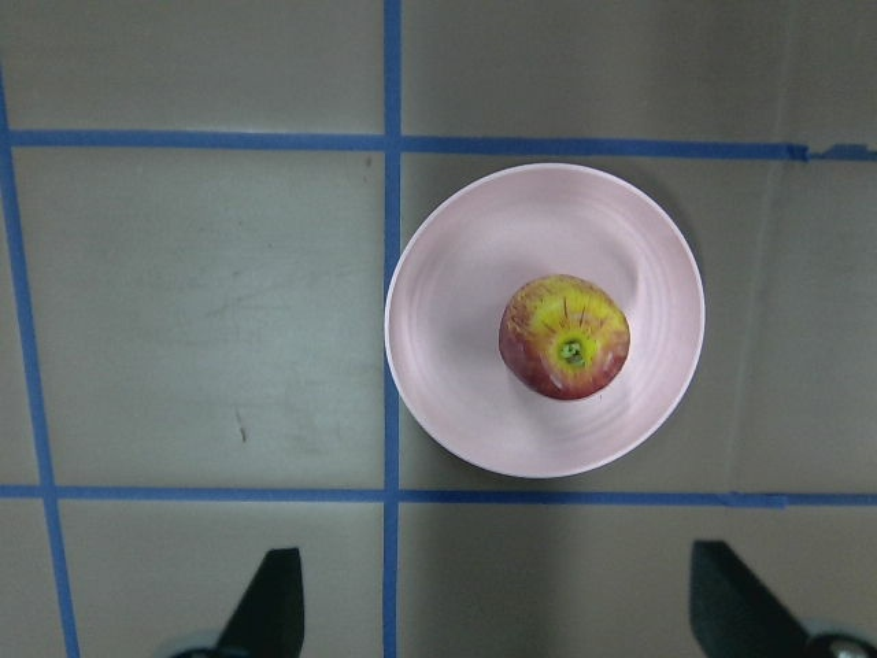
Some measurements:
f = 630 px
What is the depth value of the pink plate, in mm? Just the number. 396
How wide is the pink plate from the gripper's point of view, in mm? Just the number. 196
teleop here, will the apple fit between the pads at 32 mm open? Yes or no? No
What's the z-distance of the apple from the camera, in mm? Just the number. 342
